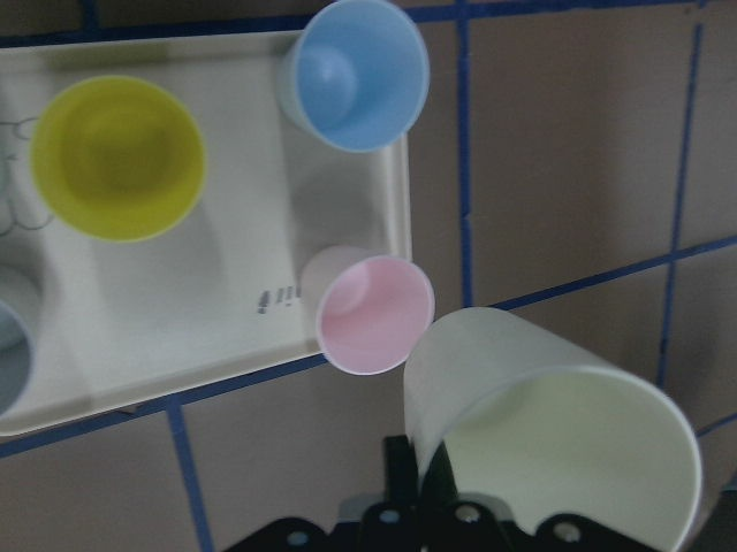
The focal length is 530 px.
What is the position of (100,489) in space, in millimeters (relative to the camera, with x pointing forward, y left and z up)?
(370, 188, -147)

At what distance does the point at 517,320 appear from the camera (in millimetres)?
183

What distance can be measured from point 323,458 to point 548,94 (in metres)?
0.346

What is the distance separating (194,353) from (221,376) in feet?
0.089

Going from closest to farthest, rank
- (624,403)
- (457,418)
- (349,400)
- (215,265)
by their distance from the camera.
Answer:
(457,418), (624,403), (215,265), (349,400)

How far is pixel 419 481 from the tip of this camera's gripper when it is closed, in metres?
0.033

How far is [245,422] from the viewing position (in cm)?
40.0

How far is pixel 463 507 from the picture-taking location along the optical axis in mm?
114

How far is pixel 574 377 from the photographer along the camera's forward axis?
0.607ft

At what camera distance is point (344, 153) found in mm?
372

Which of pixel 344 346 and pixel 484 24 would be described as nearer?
pixel 344 346

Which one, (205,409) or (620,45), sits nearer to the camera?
(205,409)

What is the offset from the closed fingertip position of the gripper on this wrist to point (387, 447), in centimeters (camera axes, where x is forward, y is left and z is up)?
(-1.0, 0.8, 1.0)

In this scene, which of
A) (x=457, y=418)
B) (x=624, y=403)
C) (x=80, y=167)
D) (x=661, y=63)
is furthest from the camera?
(x=661, y=63)

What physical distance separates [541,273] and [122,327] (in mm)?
341

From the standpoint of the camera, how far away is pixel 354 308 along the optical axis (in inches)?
15.36

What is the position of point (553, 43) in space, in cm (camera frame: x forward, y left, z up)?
(41.6, -14.2, 18.4)

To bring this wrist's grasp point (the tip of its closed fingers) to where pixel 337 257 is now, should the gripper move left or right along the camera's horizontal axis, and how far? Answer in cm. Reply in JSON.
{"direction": "left", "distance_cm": 3.4}

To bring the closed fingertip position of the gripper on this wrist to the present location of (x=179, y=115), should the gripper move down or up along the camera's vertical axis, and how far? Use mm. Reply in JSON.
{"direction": "up", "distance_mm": 138}

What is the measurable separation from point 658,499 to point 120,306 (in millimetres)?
313

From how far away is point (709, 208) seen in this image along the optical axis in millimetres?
540

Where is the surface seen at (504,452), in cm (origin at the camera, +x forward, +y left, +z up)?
(20.1, -5.0, -6.6)

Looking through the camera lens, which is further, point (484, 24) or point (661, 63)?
point (661, 63)

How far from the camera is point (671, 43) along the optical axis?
0.462 m

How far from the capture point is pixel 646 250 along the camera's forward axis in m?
0.520

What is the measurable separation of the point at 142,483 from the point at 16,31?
29.7 centimetres

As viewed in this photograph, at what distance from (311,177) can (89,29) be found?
153mm
